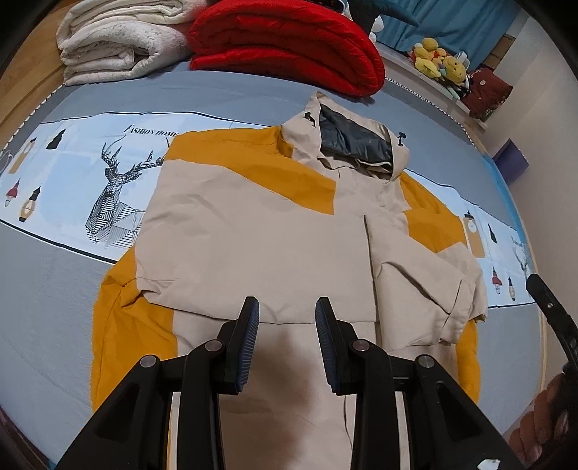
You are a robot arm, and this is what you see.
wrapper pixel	not in this picture
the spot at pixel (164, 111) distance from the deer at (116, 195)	22.2 cm
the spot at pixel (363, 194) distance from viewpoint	34.5 cm
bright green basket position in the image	bright green basket not visible
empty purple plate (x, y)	no empty purple plate in view
